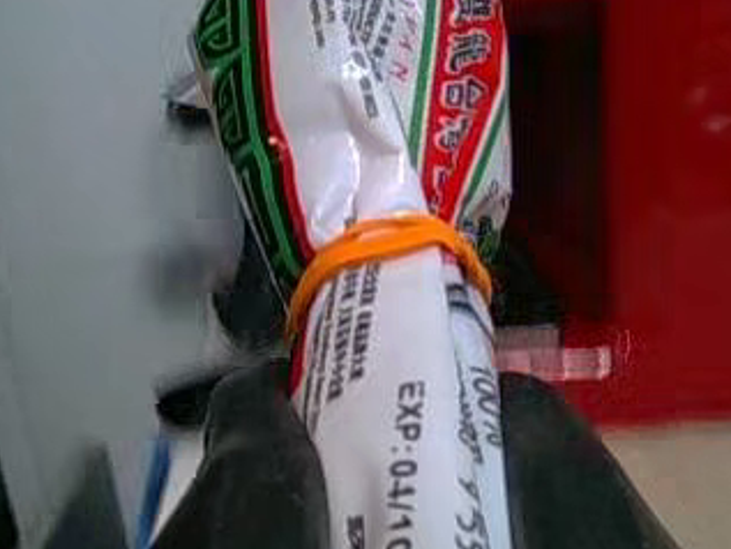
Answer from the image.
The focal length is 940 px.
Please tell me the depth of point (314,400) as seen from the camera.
0.081 meters
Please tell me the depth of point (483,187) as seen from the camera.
0.111 meters
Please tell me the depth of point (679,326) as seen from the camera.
0.407 meters
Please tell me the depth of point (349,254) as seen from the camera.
0.095 meters
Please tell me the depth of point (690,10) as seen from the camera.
0.376 meters
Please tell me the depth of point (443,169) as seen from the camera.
0.110 meters
